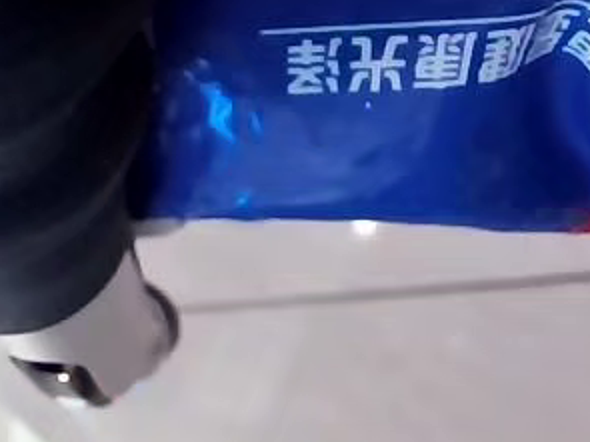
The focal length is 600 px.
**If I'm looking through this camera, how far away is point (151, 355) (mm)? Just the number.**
109

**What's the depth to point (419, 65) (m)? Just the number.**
0.090

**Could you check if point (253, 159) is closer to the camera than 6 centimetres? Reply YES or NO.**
NO.

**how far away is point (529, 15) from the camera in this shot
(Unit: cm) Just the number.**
9.0

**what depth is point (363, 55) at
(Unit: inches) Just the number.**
3.5

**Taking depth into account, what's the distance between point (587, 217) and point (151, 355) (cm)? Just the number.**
7.7

